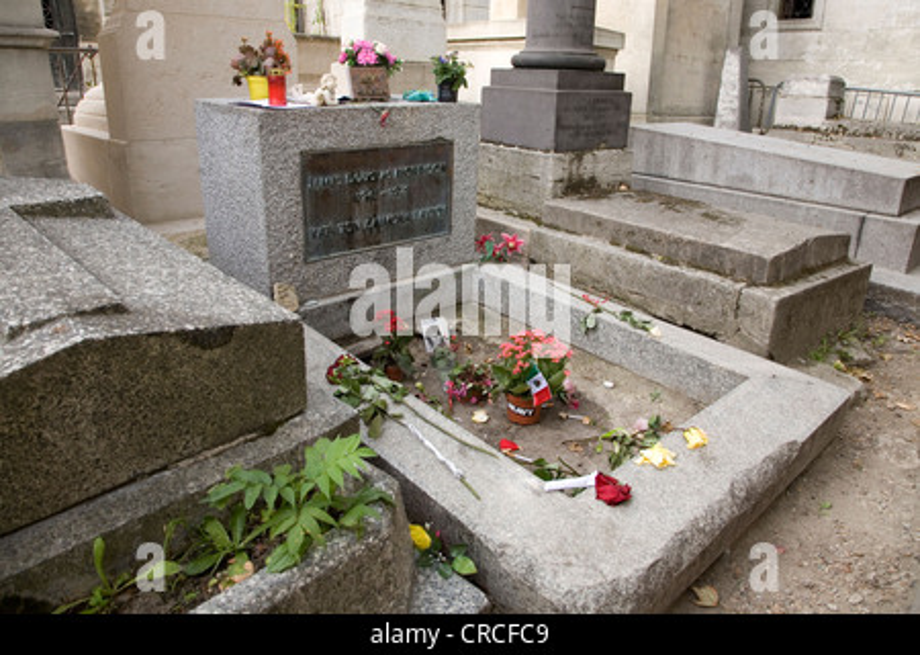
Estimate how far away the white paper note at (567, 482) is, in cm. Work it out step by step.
Edge pixels: (543, 489), (596, 479)
Real size ≈ 18.8 cm
Apparent size = √((596 - 543)² + (489 - 479)²) = 54 px
Focal length ≈ 650 px
Distance from the camera = focal length · real size / apparent size = 650 · 18.8 / 54 = 226.3 cm
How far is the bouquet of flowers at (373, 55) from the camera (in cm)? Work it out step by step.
Edge pixels: (341, 50), (402, 62)
Real size ≈ 36.5 cm
Apparent size = √((402 - 341)² + (62 - 50)²) = 62 px
Distance from the camera = focal length · real size / apparent size = 650 · 36.5 / 62 = 382.7 cm
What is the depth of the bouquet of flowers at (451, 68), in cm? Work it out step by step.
Edge pixels: (432, 67), (471, 67)
Real size ≈ 24.4 cm
Apparent size = 471 - 432 = 39 px
Distance from the camera = focal length · real size / apparent size = 650 · 24.4 / 39 = 406.7 cm
